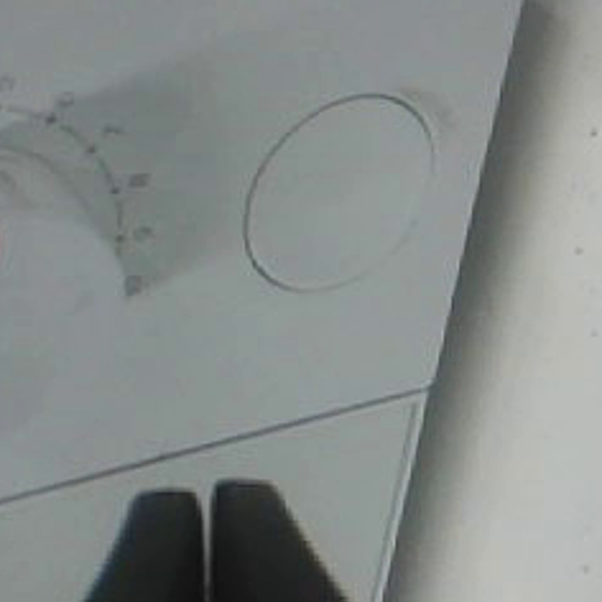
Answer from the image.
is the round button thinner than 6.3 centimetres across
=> yes
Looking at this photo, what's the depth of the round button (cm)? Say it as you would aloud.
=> twenty centimetres
